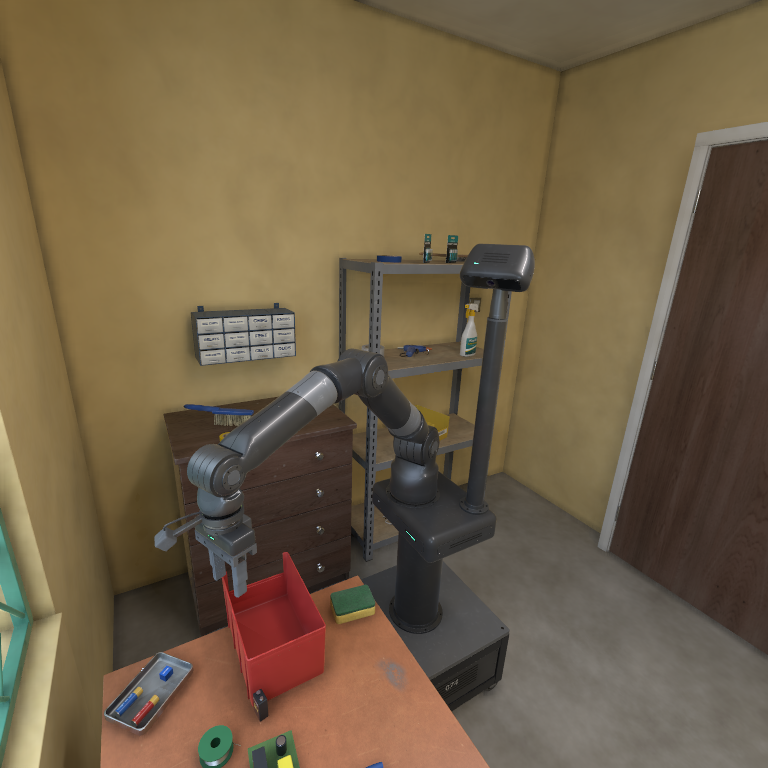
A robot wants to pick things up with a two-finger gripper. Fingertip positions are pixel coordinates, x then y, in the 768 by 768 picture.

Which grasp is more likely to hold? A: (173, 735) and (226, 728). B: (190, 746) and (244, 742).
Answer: B

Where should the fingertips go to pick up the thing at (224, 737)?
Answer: [[192, 761], [239, 739]]

